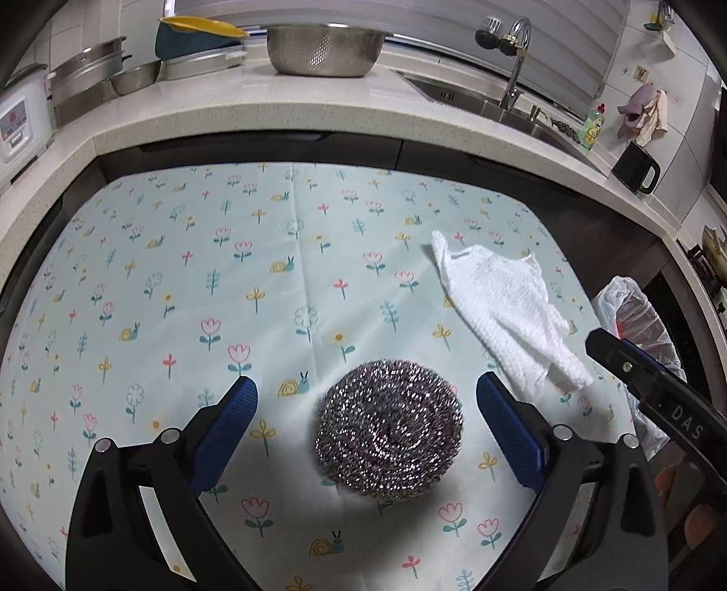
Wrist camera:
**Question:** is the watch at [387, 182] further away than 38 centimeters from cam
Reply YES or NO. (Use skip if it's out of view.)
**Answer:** skip

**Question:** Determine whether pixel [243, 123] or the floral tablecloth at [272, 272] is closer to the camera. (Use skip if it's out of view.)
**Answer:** floral tablecloth at [272, 272]

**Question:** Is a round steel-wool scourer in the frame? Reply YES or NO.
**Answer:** YES

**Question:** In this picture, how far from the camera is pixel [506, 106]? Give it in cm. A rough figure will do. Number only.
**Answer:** 67

